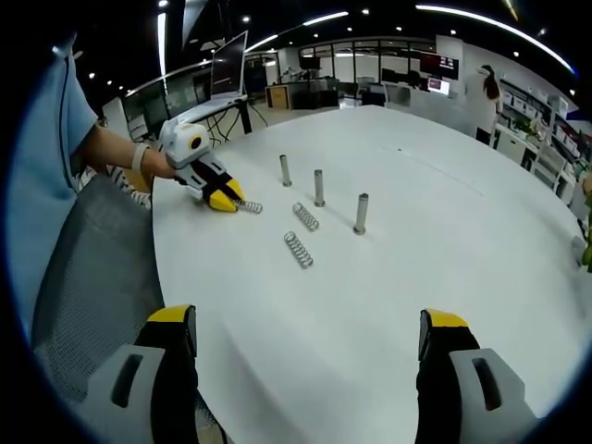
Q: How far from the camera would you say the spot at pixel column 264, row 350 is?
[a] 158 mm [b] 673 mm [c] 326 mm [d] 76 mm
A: a
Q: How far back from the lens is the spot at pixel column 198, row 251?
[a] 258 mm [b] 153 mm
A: a
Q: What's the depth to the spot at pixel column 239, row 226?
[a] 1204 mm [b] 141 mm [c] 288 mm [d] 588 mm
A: c
